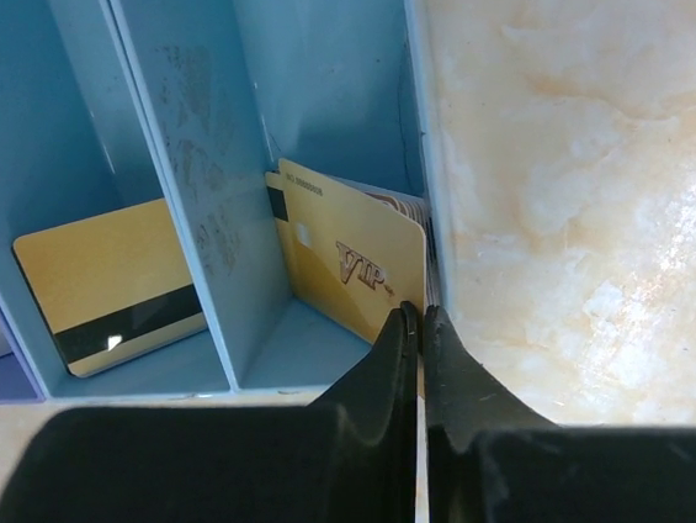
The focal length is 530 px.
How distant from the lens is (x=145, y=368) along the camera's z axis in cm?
20.7

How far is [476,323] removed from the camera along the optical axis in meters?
0.233

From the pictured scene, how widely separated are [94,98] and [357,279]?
0.452 ft

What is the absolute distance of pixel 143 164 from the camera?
0.779 feet

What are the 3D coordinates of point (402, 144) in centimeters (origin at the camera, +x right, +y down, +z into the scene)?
(2.2, -4.6, 20.8)

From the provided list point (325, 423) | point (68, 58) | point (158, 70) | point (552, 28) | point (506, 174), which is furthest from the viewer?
point (68, 58)

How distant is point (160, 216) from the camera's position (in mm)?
199

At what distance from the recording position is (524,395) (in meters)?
0.242

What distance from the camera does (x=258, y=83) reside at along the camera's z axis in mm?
212

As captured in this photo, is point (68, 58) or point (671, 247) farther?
point (68, 58)

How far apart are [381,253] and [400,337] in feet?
0.159

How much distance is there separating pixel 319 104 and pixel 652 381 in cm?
18.7

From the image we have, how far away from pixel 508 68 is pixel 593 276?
0.299 feet

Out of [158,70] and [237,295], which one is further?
[237,295]

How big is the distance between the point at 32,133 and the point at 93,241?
0.152ft

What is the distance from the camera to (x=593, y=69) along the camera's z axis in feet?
0.584

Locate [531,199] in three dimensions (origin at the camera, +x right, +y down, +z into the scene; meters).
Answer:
(0.073, -0.025, 0.203)

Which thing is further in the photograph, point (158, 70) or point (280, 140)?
point (280, 140)

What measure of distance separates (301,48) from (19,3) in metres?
0.100

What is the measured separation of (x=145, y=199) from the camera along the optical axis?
0.800 feet

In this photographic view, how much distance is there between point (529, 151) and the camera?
196 millimetres

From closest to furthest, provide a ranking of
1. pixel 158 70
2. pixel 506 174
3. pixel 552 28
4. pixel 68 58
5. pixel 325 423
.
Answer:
pixel 325 423 < pixel 158 70 < pixel 552 28 < pixel 506 174 < pixel 68 58

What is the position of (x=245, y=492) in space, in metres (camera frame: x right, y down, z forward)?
(-0.006, 0.013, 0.032)
